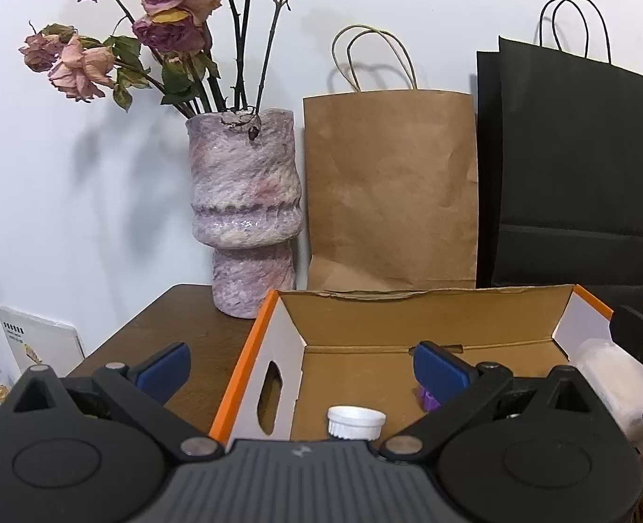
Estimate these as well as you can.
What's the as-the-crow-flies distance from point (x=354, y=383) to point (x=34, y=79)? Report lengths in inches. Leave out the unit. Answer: 32.0
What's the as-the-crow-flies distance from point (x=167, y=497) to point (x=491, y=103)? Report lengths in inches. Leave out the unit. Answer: 16.2
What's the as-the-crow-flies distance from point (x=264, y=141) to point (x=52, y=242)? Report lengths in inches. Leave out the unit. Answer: 22.8
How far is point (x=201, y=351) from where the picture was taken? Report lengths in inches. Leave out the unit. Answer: 13.8
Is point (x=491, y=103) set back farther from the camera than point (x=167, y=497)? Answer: yes
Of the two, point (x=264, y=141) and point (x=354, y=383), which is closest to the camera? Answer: point (x=354, y=383)
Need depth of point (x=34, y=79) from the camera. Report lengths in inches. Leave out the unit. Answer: 18.5
